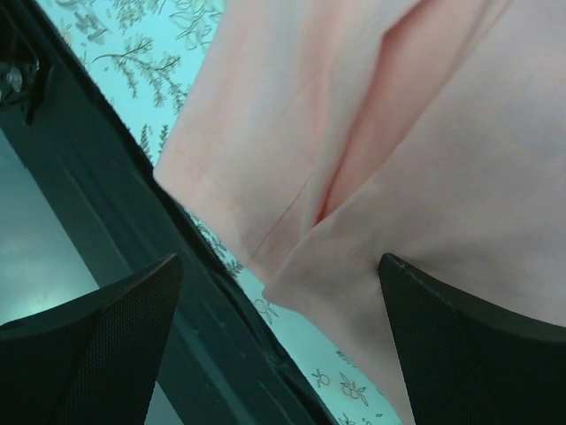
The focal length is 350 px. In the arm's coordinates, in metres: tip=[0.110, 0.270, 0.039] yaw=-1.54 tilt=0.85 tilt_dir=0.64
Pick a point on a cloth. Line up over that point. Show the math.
Cloth: at (347, 133)
Where the gripper would land: (290, 255)
Gap right in the picture ~ 0.021 m
Gap up in the picture ~ 0.053 m
Picture right, in the arm's axes = (cos(yaw), sin(yaw)) = (cos(-1.54), sin(-1.54)) = (0.031, -1.000)
Picture up, in the arm's axes = (-sin(yaw), cos(yaw)) = (1.000, 0.031)
Move = gap right * picture right + gap up * picture up = 0.021 * (0.031, -1.000) + 0.053 * (1.000, 0.031) = (0.054, -0.019) m
Goal = tip + move = (0.110, 0.270) + (0.054, -0.019) = (0.164, 0.251) m
Distance to move = sqrt(0.054**2 + (-0.019)**2) = 0.057 m
Lined up before moving (within 0.02 m)? 0.057 >= 0.02, so no
